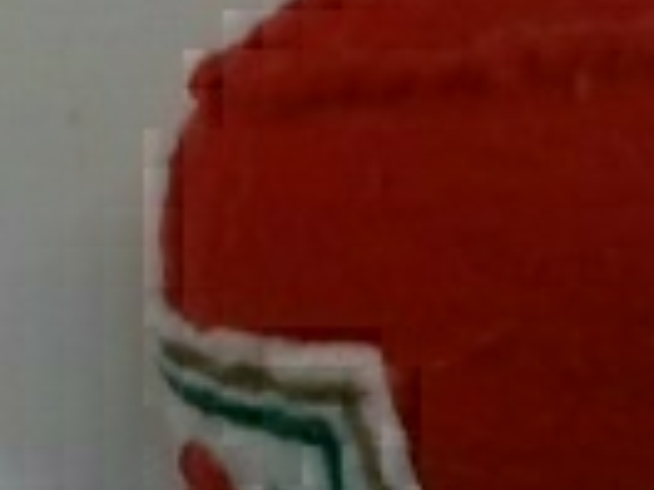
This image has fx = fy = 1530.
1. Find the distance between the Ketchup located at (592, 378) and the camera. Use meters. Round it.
0.13 m
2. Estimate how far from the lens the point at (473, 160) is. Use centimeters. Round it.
13 cm
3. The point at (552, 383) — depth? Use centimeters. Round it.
13 cm
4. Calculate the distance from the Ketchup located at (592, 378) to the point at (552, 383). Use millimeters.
3 mm
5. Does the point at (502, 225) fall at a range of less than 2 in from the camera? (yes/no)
No
